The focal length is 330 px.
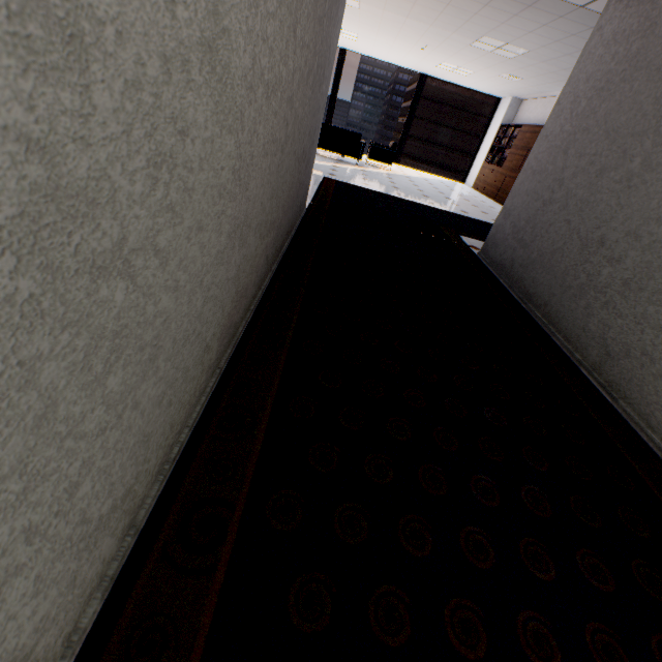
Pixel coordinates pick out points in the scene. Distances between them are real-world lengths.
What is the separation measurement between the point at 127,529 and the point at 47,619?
0.88ft

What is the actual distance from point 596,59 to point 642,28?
0.45m

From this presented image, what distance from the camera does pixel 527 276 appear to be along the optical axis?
10.5 feet

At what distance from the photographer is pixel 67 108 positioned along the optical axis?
0.37m

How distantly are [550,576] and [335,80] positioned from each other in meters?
14.9

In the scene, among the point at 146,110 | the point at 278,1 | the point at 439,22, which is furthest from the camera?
the point at 439,22

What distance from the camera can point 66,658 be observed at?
65 centimetres

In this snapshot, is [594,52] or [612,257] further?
[594,52]

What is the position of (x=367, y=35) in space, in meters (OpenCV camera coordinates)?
(1.00, -8.04, 9.01)

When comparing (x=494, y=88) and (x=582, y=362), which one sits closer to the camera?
(x=582, y=362)

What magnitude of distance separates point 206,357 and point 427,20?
8537mm

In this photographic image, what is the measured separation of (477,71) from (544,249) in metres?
9.40

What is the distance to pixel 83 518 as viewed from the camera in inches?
24.1

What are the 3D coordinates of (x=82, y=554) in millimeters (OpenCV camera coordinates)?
(-481, 433, 641)

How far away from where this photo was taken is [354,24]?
8312mm

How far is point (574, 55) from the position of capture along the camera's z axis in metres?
6.09

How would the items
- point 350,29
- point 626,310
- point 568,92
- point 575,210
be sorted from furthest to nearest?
point 350,29 > point 568,92 > point 575,210 > point 626,310

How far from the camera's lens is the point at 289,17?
1.20m

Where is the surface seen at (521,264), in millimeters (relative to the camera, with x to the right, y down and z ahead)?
(1928, -674, 3344)

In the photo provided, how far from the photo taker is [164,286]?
72 centimetres

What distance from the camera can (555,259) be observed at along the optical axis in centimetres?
288

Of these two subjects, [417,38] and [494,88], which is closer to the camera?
[417,38]

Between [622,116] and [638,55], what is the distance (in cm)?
47
